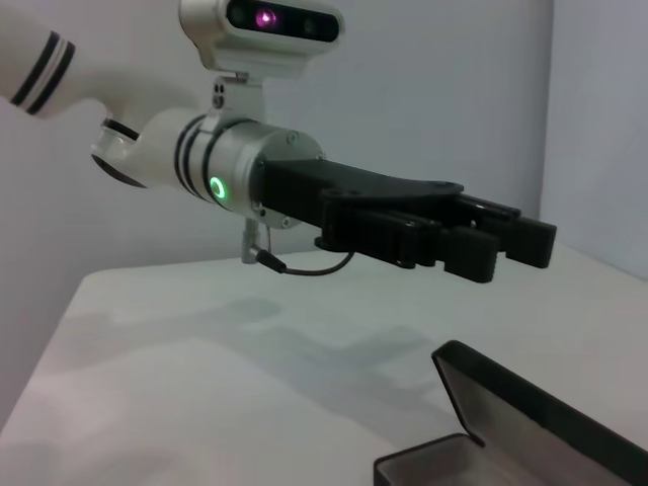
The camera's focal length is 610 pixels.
The camera's distance to the spot at pixel x=97, y=214 comes out to 0.749 m.
The spot at pixel x=29, y=173 sits 0.716 m from the camera.
Between the spot at pixel x=97, y=214 and the spot at pixel x=411, y=275, the distance is 0.388 m.
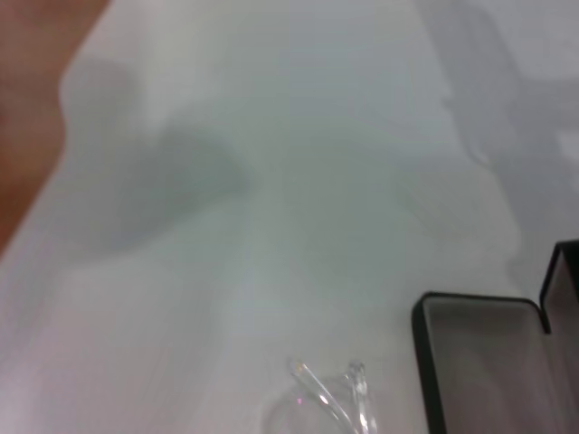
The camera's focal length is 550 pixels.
The camera's distance to the spot at pixel x=99, y=114 comes out to 0.314 m.
The spot at pixel x=128, y=262 sits 0.268 m from the camera.
Between the spot at pixel x=94, y=216 and the spot at pixel x=99, y=114, the distance is 0.070 m.
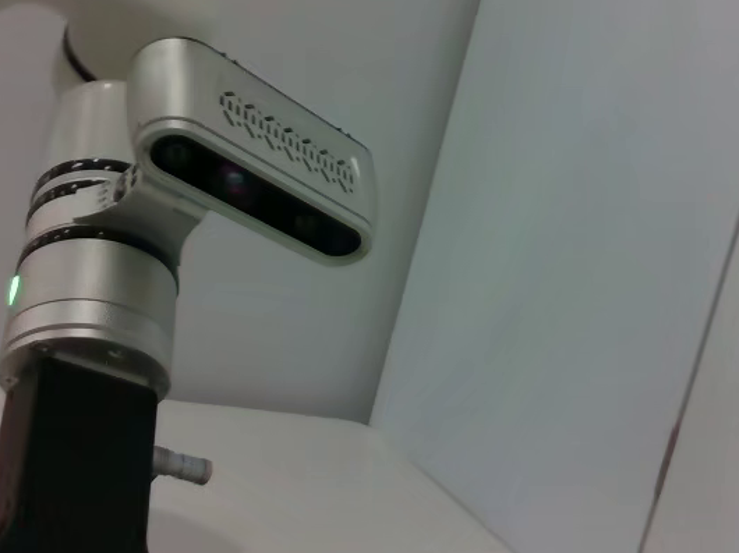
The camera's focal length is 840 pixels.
The camera's distance to the spot at pixel x=470, y=152 comes out to 0.868 m.
The spot at pixel x=474, y=204 sits 0.850 m from the camera.
Between the spot at pixel x=611, y=14 and the spot at pixel x=470, y=152, the distance is 0.204 m.
